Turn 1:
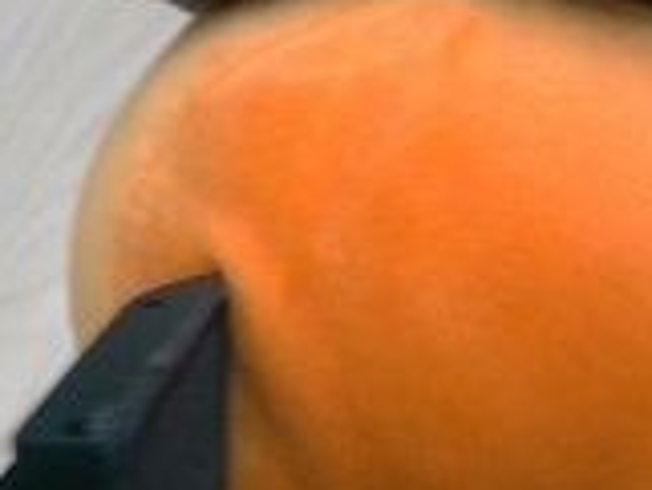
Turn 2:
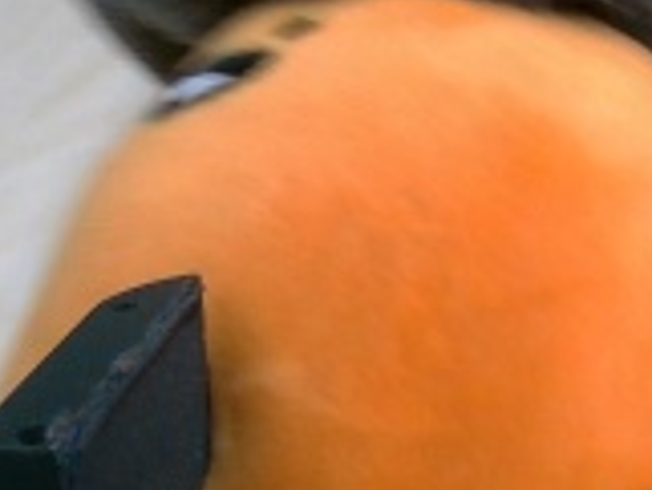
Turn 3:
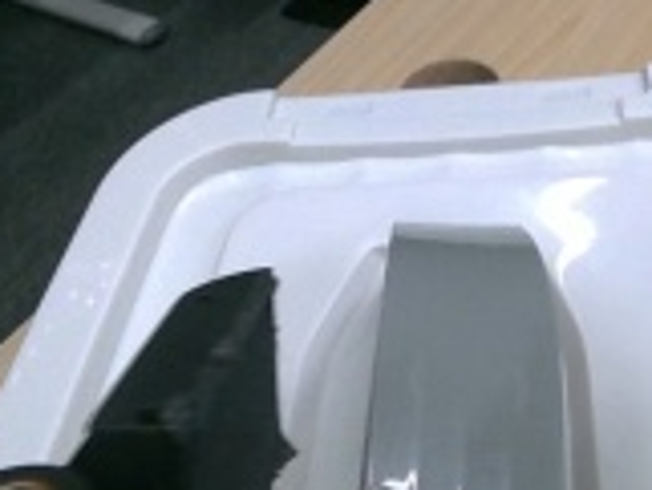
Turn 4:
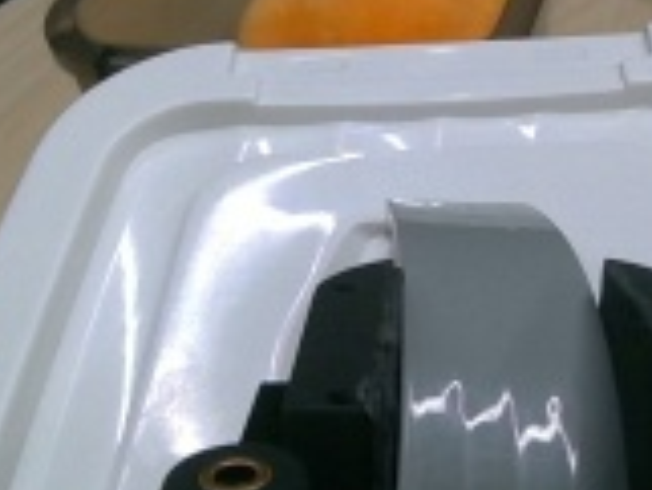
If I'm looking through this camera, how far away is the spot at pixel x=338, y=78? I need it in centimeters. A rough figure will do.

19

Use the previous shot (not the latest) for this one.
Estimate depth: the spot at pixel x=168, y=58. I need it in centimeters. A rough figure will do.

180

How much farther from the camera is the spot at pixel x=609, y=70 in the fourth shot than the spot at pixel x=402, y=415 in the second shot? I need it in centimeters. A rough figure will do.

9

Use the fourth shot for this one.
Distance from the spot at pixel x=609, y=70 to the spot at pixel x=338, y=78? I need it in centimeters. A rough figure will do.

6

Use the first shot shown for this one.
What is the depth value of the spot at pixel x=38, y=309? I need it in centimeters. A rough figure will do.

24

